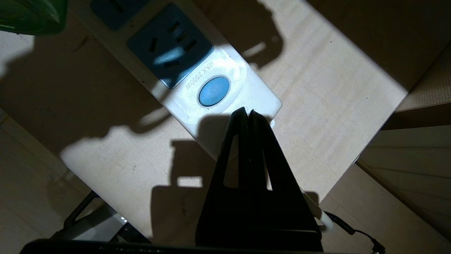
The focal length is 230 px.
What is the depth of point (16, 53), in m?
0.156
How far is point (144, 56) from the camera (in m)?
0.137
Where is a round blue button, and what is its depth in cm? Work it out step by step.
Pixel: (214, 90)
Edges: (201, 104), (227, 78)
Size in the image = sqrt((227 - 201)^2 + (104 - 78)^2) = 37 px
Real size ≈ 2.3 cm
Distance from the camera = focal length * real size / size in the image = 230 * 2.3 / 37 = 14.3 cm
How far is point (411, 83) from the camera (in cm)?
17.5
